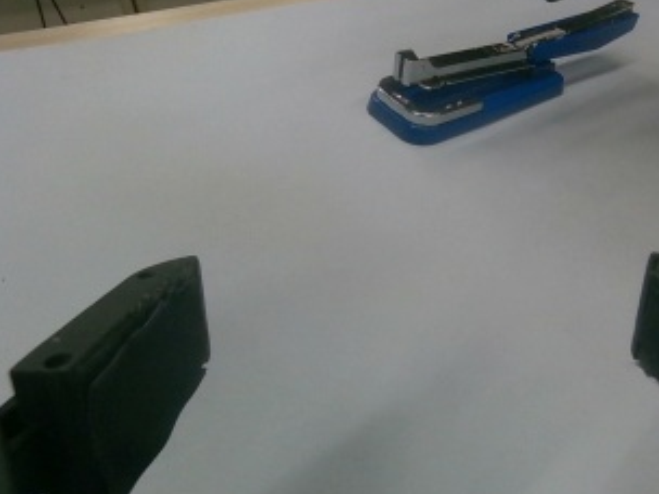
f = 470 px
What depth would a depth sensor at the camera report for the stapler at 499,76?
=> 28.1 centimetres
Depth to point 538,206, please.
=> 22.4 centimetres
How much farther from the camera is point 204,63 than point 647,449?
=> 19.1 centimetres
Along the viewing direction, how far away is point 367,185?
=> 23.7 centimetres
